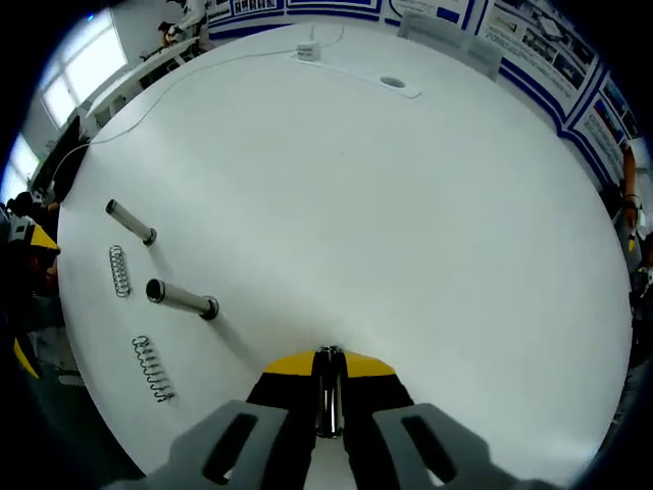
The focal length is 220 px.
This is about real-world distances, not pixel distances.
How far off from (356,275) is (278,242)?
0.058 metres

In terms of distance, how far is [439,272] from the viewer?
14.3cm

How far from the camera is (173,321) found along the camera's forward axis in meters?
0.122

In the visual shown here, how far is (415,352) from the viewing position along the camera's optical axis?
0.400 ft

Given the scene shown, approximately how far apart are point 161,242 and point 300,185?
13.2 centimetres

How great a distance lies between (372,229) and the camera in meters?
0.153

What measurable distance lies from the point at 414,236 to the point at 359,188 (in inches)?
2.27

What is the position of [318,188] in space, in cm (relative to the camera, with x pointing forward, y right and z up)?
(16.5, -0.9, 5.0)

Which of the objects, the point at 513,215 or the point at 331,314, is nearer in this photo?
the point at 331,314

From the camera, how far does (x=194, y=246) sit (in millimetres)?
144

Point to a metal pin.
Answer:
(329, 393)

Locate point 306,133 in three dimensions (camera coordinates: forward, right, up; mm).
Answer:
(191, -24, 118)

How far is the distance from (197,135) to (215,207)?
12.9 centimetres

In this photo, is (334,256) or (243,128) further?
(243,128)

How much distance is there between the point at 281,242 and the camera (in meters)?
0.147

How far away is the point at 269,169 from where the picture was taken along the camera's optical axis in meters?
0.172

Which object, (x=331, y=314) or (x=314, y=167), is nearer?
(x=331, y=314)

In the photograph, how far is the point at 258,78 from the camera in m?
0.251
